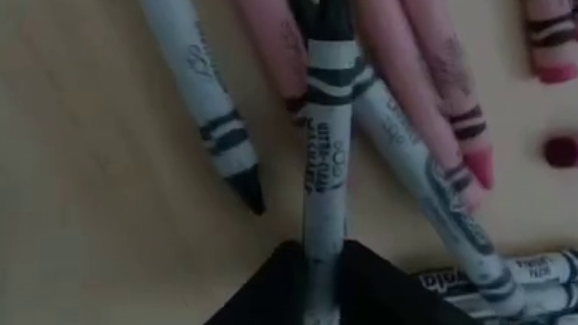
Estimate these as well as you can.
The depth of the wrapped shaft near (314,224) is 94 mm.
Measured point to point, the wrapped shaft near (314,224) and point (60,227) are 49 mm apart.
The z-distance from the camera to point (169,276) is 102 mm.
The picture puts point (441,269) at a depth of 122 mm.
Between point (569,103) and point (185,298), the one more in the foreground is point (185,298).
In camera coordinates, point (60,227) has a depth of 92 mm.
